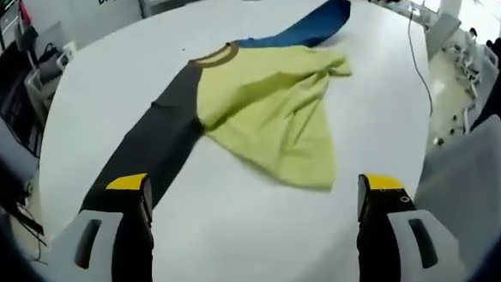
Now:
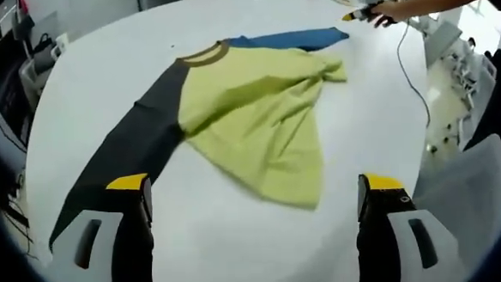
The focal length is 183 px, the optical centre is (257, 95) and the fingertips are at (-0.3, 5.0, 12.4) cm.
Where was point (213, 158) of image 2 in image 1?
[232, 149]
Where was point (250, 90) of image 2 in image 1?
[264, 86]
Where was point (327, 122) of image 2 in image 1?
[336, 112]
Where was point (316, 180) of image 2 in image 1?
[329, 164]
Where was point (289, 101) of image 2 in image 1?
[300, 95]
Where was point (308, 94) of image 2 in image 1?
[316, 87]
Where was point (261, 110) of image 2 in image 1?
[274, 104]
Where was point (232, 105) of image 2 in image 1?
[247, 100]
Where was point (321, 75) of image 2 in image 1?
[327, 70]
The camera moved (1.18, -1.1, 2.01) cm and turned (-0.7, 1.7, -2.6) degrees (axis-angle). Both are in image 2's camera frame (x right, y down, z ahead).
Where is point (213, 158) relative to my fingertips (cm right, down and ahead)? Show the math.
In image 1: (232, 149)
Lens distortion: too large to triangulate
Estimated depth ≈ 21.0 cm
Right of the camera ≈ -5.4 cm
Down from the camera ≈ 7.8 cm
From the fingertips = (right, down, depth) - fingertips = (-5.4, 7.8, 21.0) - (-0.3, 5.0, 12.4) = (-5.1, 2.8, 8.6) cm
Would closing now pinch that exact spot? no
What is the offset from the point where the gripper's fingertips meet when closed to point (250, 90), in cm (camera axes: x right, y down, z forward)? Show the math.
In image 1: (264, 86)
Lens distortion: small
Corrected for the turn = (264, 86) rotated by (0.7, -1.7, 2.6) degrees = (259, 84)
Shift in x = 259 - 250 = 9 px, too small to triangulate
Estimated depth ≈ 28.5 cm
Right of the camera = (x - centre x) * depth / focal length = (250 - 257) * 28.5 / 183 = -1.1 cm
Down from the camera = (y - centre y) * depth / focal length = (90 - 95) * 28.5 / 183 = -0.8 cm
From the fingertips = (right, down, depth) - fingertips = (-1.1, -0.8, 28.5) - (-0.3, 5.0, 12.4) = (-0.8, -5.8, 16.1) cm
Would closing now pinch that exact spot? no
